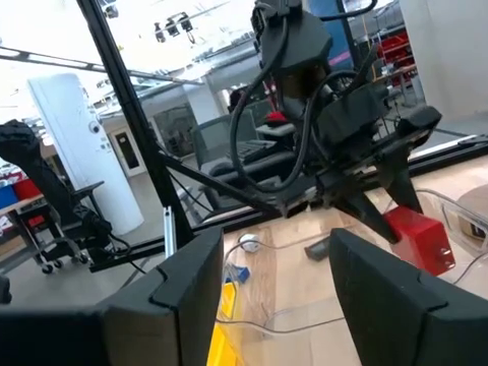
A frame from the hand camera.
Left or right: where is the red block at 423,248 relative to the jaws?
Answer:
right
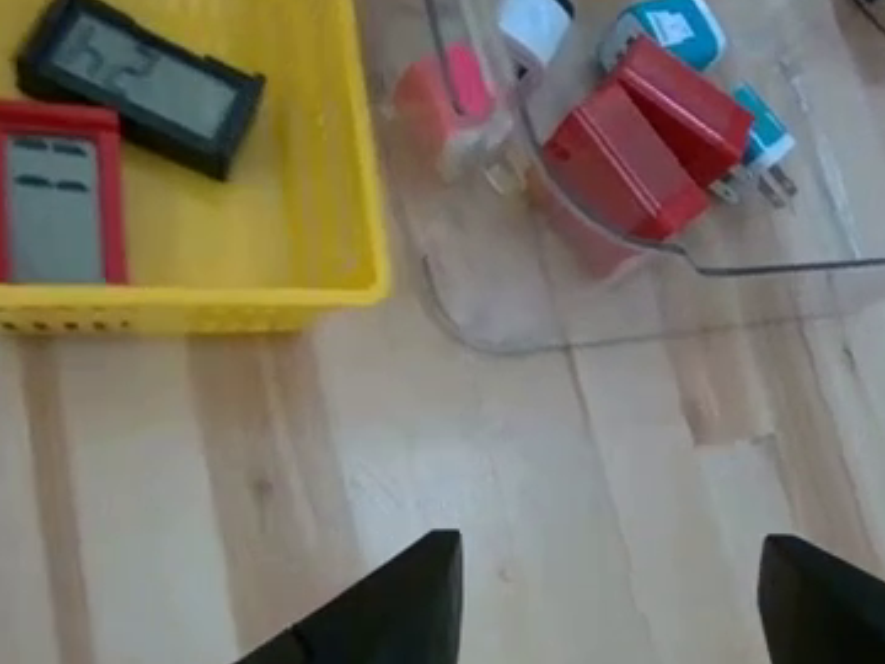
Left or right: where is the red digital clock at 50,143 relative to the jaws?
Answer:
left
